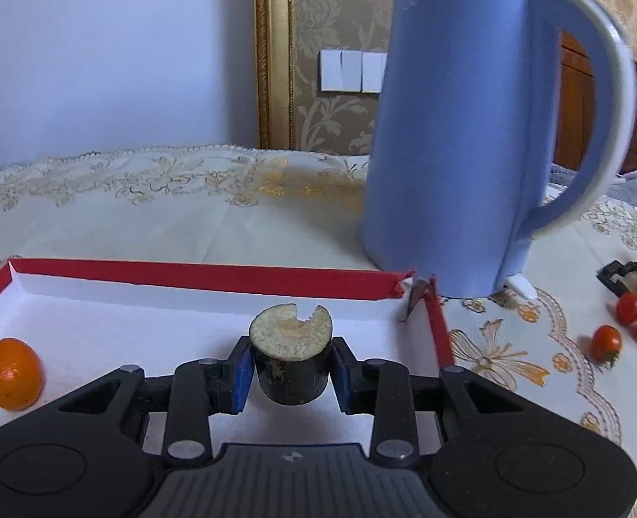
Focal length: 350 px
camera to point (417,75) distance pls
About 196 mm
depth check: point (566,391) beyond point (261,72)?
No
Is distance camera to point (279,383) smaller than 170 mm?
Yes
